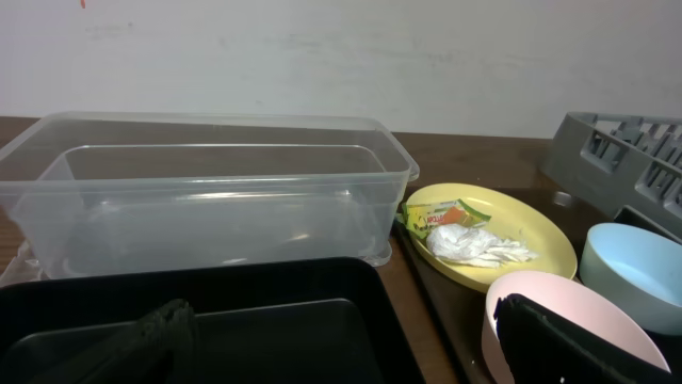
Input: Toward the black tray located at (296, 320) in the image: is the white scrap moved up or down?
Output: down
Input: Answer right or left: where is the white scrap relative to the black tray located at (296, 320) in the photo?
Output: right
